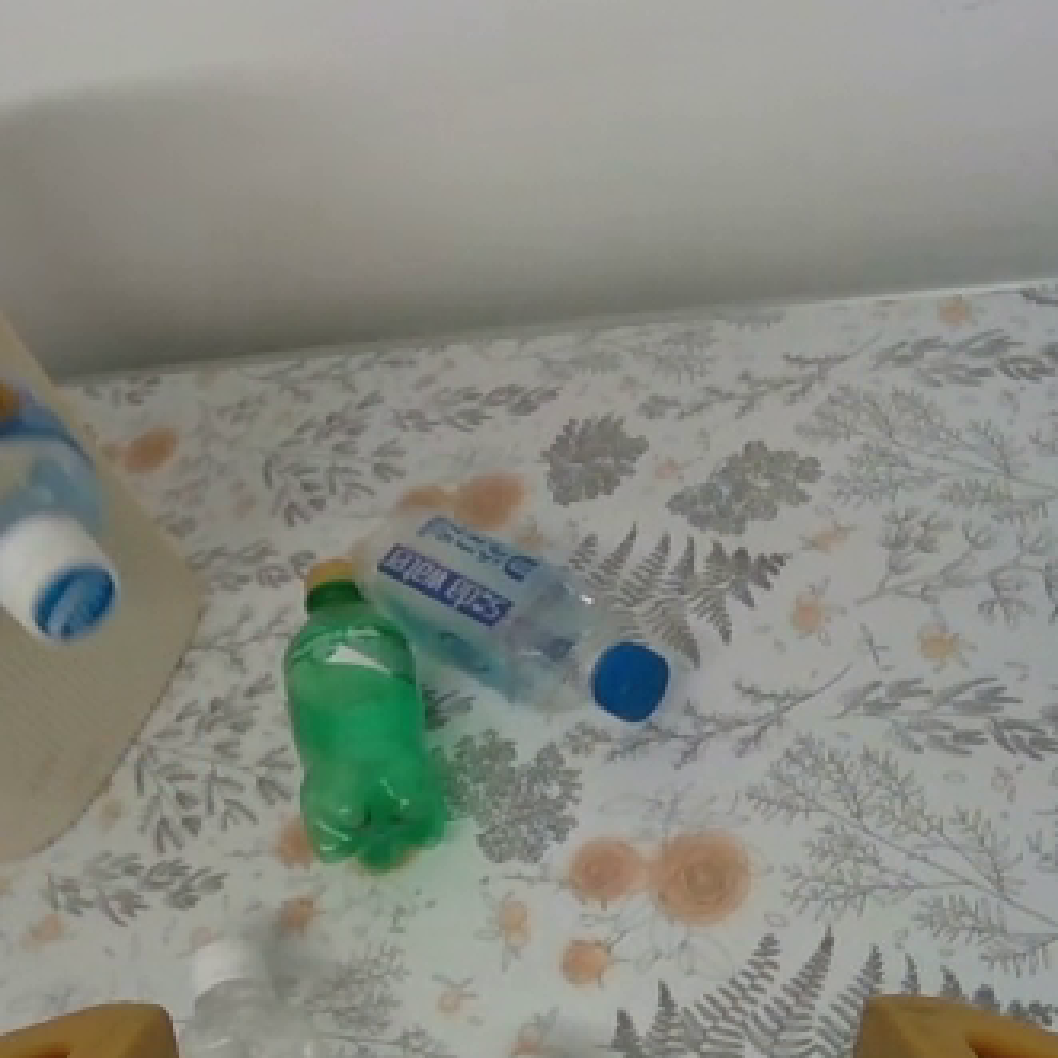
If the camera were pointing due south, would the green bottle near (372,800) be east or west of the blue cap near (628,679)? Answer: east
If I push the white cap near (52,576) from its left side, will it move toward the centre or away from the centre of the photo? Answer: toward the centre
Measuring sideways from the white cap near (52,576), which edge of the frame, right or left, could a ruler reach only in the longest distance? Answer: right
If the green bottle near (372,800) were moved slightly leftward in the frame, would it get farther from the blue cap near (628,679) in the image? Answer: yes
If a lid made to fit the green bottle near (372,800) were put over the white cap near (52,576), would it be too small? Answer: no
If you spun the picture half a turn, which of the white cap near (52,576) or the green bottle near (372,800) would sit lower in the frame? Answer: the white cap
